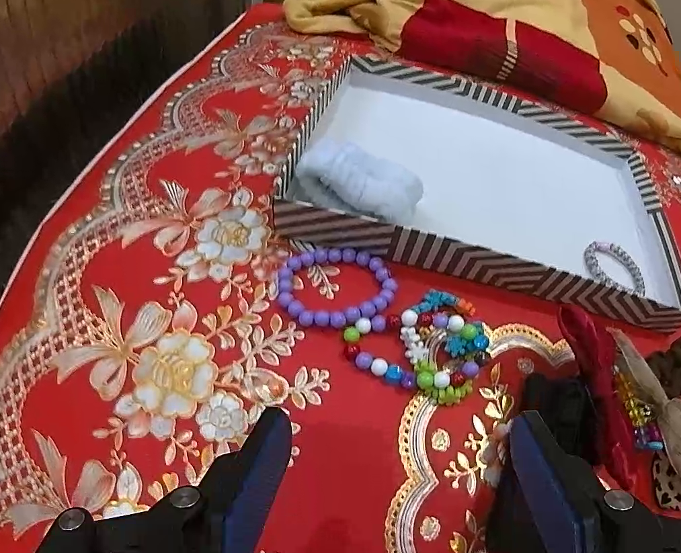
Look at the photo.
Query: From the camera's point of view, is the pale blue scrunchie near (362, 182) or the dark red bow near (590, 350) farther away?
Result: the pale blue scrunchie
Query: Compare the beige bow near (667, 410) with the brown scrunchie near (671, 360): which one is closer to the camera?
Result: the beige bow
Query: Distance from camera to pixel (558, 224) minus distance to pixel (231, 463): what is it?
Result: 0.225m
Query: Give an estimate of the distance between the beige bow near (667, 410) and the dark red bow near (590, 350).
Result: 0.085m
Query: At what distance from the camera does the striped box near (459, 266) appear?
Result: 0.259m
